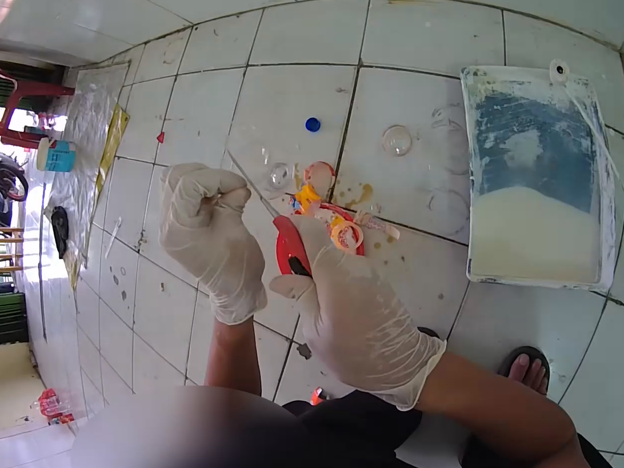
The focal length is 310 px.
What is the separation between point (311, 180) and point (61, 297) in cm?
174.3

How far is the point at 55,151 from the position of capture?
1116 mm

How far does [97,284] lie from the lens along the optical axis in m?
1.089

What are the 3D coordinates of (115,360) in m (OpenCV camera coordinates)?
(-0.832, 0.554, 1.046)

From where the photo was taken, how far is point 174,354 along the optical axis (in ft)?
2.809

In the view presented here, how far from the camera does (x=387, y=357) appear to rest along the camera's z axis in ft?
0.629

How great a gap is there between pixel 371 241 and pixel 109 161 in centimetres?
107.2

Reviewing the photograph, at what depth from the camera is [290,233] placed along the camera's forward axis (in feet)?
0.745

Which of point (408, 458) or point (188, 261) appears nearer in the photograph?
point (188, 261)

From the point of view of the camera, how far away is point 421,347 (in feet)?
0.668

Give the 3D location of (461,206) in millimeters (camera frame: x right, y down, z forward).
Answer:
(264, -48, 495)

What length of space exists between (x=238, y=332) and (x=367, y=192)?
15.39 inches

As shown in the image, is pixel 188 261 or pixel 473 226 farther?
pixel 473 226

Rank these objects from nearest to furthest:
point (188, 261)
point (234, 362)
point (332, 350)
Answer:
point (332, 350), point (188, 261), point (234, 362)

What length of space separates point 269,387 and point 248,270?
55.5cm

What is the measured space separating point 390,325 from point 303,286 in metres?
0.069

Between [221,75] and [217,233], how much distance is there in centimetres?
70.1

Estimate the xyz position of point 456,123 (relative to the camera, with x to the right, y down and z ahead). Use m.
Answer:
(0.273, -0.201, 0.501)

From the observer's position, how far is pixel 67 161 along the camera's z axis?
1.182m

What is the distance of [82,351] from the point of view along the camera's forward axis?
1.248m

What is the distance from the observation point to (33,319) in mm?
1943

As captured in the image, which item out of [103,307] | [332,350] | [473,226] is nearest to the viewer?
[332,350]
